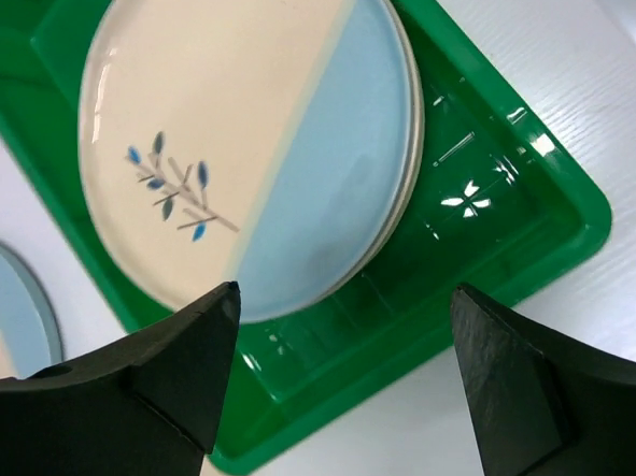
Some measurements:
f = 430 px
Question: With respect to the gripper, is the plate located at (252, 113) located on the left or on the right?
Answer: left

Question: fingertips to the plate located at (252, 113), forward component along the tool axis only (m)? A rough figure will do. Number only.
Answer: 0.12

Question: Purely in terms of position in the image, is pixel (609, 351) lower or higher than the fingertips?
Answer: lower

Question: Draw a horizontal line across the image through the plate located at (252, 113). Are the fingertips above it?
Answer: no

